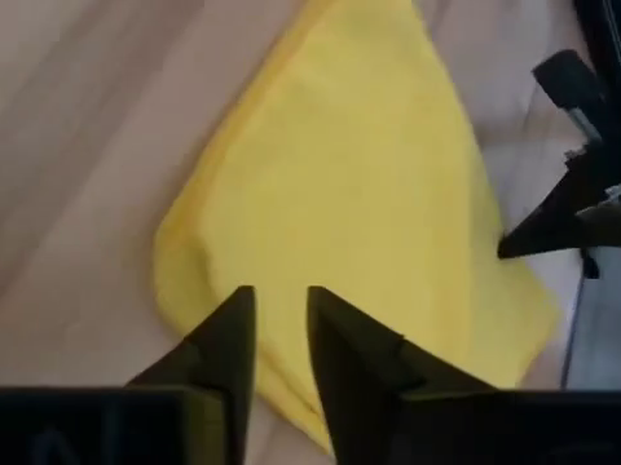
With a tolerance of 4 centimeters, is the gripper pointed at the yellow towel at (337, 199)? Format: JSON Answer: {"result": true}
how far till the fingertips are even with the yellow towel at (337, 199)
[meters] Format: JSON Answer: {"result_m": 0.080}
